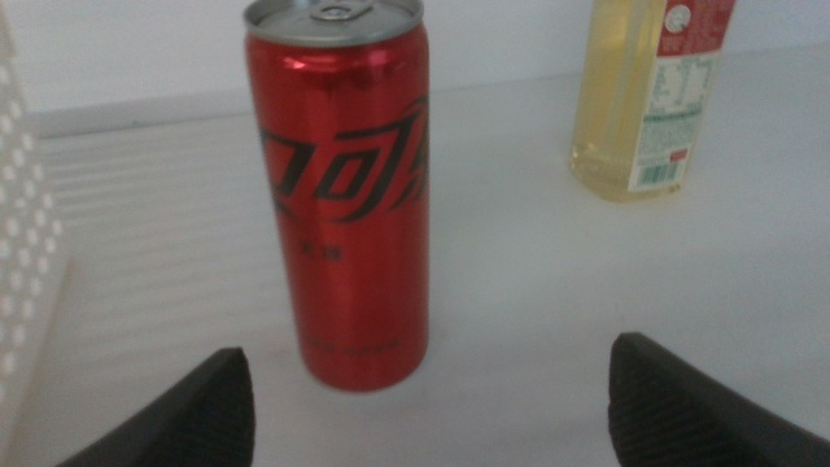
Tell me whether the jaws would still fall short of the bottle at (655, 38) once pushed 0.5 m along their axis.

no

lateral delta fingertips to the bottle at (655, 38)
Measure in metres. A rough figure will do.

right by 0.12 m

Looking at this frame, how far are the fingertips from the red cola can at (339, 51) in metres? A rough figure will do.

~0.09 m

